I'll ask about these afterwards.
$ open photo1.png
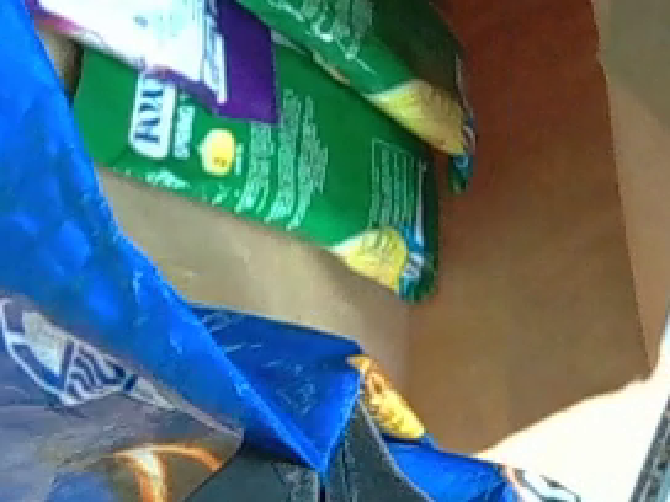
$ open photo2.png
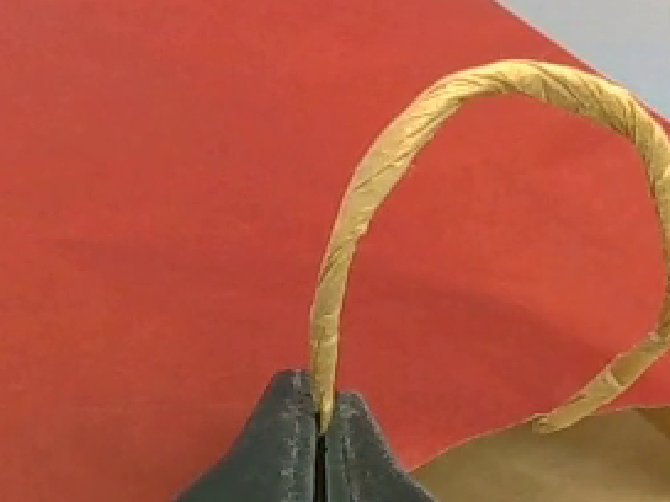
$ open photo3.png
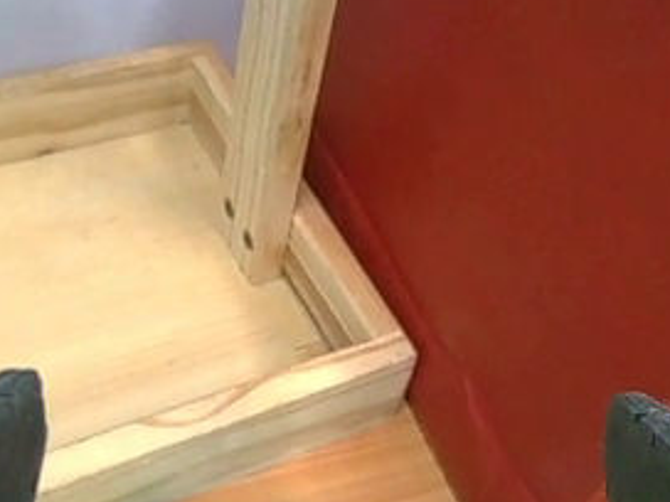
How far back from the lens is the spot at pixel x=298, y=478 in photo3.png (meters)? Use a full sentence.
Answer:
Judging by eye, the spot at pixel x=298, y=478 in photo3.png is 0.435 metres from the camera.
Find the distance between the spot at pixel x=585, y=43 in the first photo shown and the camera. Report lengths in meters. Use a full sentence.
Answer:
In camera coordinates, the spot at pixel x=585, y=43 in the first photo shown has a depth of 0.387 metres.
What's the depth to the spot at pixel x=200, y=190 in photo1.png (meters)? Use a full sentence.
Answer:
Seen from the camera, the spot at pixel x=200, y=190 in photo1.png lies at a depth of 0.320 metres.
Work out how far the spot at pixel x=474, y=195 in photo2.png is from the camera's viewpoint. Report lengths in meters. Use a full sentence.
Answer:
The distance from the camera to the spot at pixel x=474, y=195 in photo2.png is 0.236 metres.
